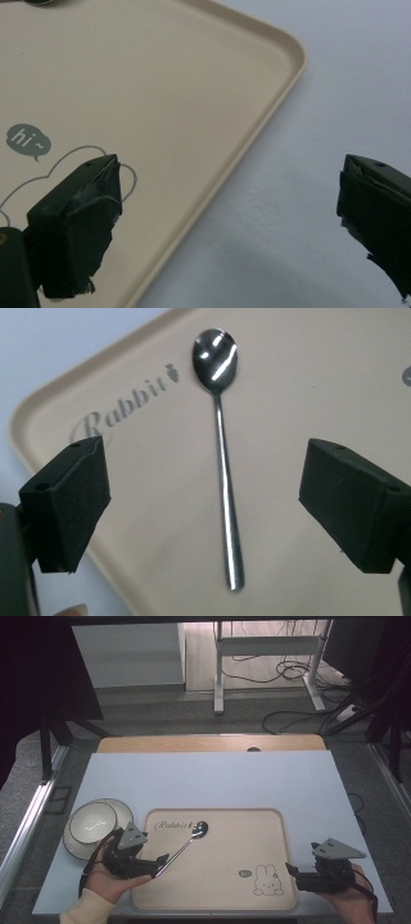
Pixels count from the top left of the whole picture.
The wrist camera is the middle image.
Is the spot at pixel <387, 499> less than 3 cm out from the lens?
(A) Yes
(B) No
(B) No
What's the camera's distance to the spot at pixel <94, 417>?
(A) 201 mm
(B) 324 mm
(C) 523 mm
(A) 201 mm
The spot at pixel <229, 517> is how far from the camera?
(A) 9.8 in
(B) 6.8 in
(B) 6.8 in
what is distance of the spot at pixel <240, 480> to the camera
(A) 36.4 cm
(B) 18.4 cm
(B) 18.4 cm
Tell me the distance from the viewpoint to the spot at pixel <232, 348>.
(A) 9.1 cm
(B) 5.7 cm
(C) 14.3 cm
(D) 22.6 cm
(D) 22.6 cm
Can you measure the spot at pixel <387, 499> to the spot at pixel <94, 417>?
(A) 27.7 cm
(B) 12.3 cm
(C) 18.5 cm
(C) 18.5 cm
